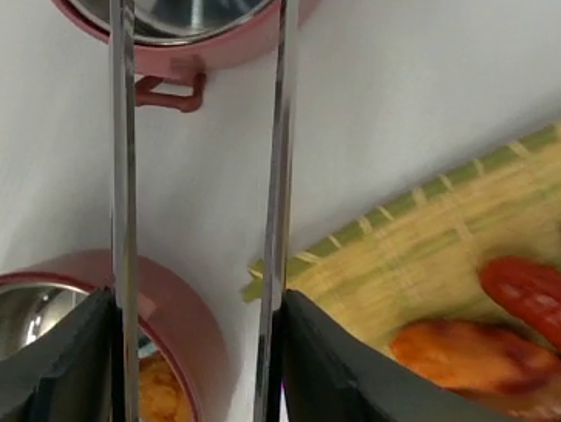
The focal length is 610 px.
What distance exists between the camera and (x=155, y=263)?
1.053 ft

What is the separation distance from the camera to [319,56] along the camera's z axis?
1.040ft

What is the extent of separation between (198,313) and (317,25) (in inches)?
6.24

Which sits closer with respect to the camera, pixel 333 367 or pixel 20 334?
pixel 333 367

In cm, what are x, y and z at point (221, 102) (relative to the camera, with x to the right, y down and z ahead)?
(-3.2, -5.8, 32.4)

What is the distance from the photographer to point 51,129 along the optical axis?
1.102 ft

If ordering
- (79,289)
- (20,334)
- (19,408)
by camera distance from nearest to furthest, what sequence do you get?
(19,408) < (79,289) < (20,334)

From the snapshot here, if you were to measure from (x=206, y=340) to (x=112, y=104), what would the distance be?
0.128m

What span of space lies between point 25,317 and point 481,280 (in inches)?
9.55

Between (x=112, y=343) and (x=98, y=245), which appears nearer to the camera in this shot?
(x=112, y=343)

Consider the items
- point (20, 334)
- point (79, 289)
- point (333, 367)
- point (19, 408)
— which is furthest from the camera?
point (20, 334)

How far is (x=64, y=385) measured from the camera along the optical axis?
3.45 inches

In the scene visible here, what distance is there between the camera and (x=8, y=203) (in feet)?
1.127

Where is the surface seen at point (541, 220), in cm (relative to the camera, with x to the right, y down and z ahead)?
(12.4, 0.5, 30.8)

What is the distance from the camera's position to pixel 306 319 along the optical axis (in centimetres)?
12.3

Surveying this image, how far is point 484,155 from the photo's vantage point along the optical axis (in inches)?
12.25

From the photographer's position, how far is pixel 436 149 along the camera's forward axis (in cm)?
31.6

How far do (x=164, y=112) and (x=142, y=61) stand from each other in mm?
65

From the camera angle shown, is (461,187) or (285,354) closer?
(285,354)

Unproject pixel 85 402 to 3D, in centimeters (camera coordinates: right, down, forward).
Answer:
(-3.5, 3.4, 10.4)

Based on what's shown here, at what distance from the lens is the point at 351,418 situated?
0.080m

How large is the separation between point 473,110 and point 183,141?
0.489ft

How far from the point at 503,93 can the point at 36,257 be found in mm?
268
